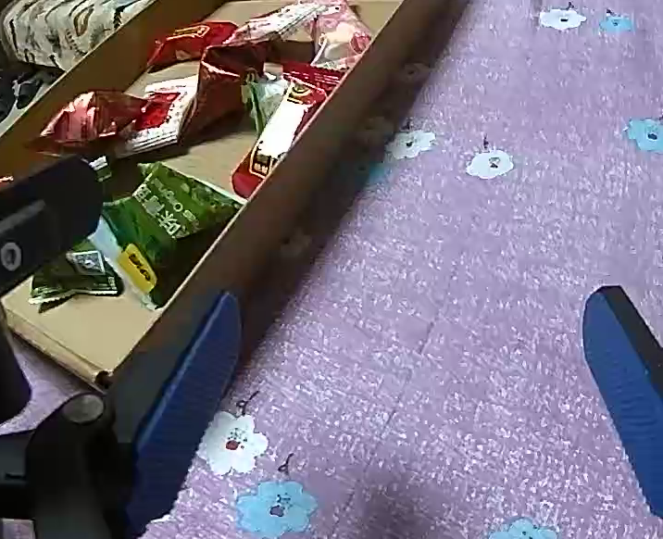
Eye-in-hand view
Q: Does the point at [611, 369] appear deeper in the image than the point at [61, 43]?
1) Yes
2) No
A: 2) No
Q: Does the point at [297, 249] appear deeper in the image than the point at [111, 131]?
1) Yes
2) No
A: 2) No
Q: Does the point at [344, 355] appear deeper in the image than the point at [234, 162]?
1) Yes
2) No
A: 2) No
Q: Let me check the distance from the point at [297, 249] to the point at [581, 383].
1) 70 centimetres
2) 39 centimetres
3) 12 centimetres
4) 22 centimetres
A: 3) 12 centimetres
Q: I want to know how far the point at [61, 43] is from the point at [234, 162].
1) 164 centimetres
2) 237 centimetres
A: 2) 237 centimetres
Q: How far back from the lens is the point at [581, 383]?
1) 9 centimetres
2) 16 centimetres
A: 2) 16 centimetres
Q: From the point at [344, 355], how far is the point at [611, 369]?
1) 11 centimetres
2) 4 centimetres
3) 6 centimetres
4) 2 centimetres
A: 1) 11 centimetres
